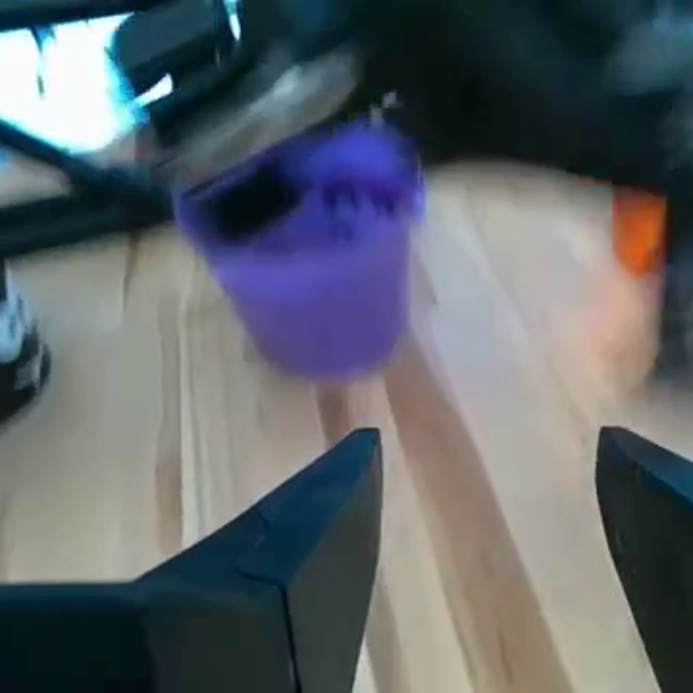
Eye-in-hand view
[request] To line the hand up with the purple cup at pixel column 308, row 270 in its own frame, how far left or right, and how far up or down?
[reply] 8.2 centimetres left, then 2.5 centimetres down
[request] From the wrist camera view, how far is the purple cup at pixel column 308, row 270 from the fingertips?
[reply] 25.1 centimetres
